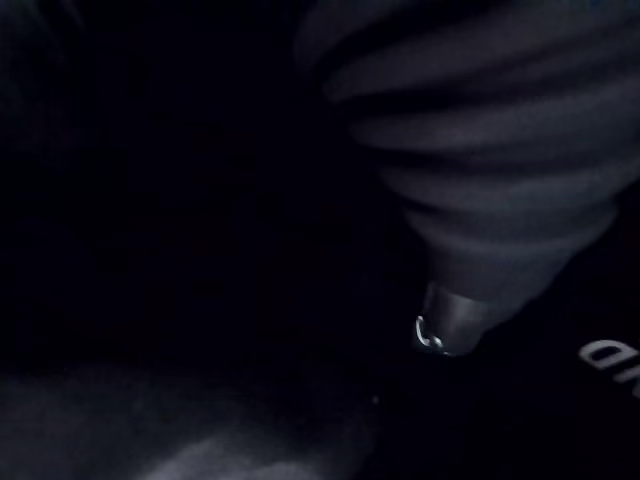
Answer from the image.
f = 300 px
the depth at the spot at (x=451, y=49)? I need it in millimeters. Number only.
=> 63
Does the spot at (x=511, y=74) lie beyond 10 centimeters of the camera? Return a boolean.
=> false
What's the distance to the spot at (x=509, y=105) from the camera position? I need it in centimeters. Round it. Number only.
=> 7
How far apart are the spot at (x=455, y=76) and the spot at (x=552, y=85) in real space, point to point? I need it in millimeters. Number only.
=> 19
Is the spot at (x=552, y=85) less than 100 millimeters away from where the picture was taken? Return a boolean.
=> true
